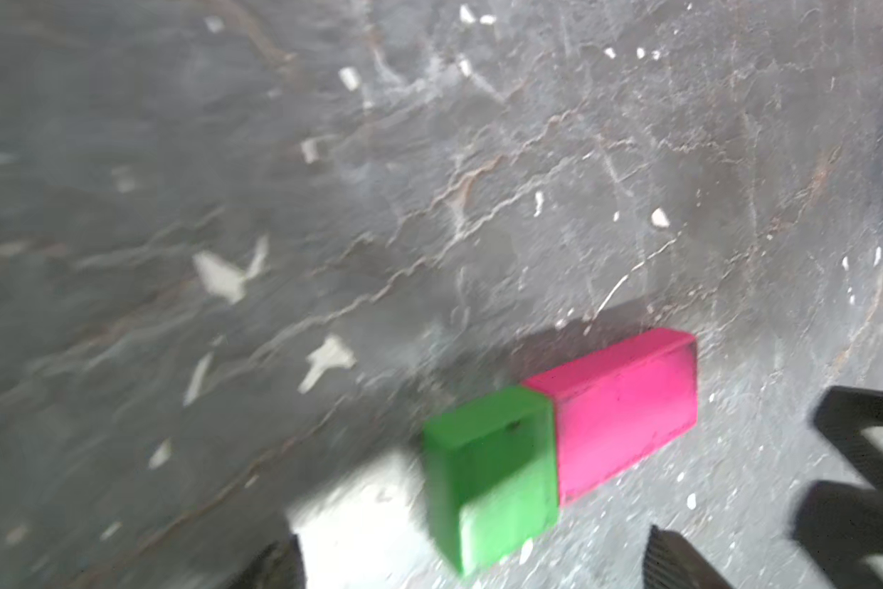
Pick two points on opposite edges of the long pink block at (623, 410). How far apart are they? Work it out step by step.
Actual size ≈ 3.1 cm
Edges: (600, 351), (642, 457)
Size in pixels = √((642 - 600)² + (457 - 351)²) = 114 px
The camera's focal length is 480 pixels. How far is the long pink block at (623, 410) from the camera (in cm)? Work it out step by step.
Distance = focal length · actual size / size in pixels = 480 · 3.1 / 114 = 13.1 cm
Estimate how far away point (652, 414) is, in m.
0.14
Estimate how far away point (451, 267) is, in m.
0.11
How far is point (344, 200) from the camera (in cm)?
9.4
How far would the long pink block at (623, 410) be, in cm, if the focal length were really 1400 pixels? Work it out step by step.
Distance = focal length · actual size / size in pixels = 1400 · 3.1 / 114 = 38.1 cm
